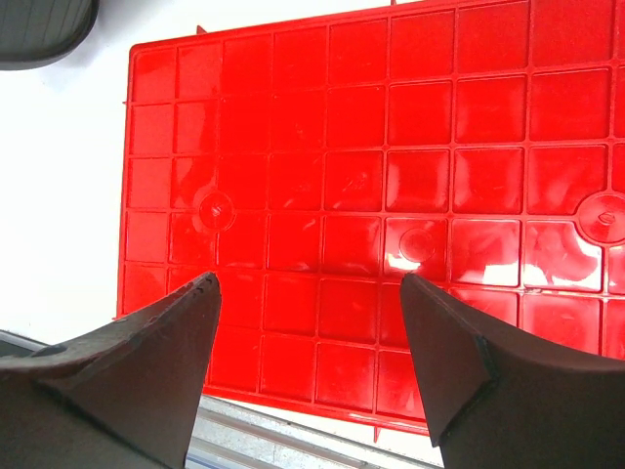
How far does the spot at x=590, y=340 lie from the point of view of this shot? -> Approx. 19.5 centimeters
If I'm looking through this camera, how far away is the spot at x=192, y=245? -> Approx. 27.2 centimeters
Could you figure out which of the spot at x=103, y=151 and the spot at x=388, y=211 is farther away? -> The spot at x=103, y=151
9.3 centimeters: is the spot at x=452, y=108 farther than that from the camera? Write 1 for yes and 0 for no. -> 1
How far is the spot at x=81, y=224 from the spot at x=590, y=340? -> Approx. 44.7 centimeters
hey which is further back, the spot at x=81, y=224 or the spot at x=30, y=422 -> The spot at x=81, y=224
